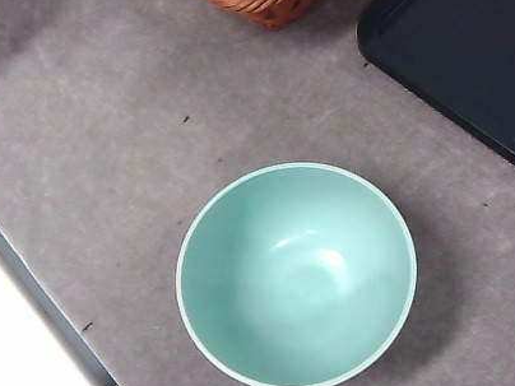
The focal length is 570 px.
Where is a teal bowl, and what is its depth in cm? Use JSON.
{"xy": [296, 271], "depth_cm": 33.9}
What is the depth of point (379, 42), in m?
0.366
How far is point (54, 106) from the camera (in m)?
0.439
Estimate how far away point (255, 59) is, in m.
0.396
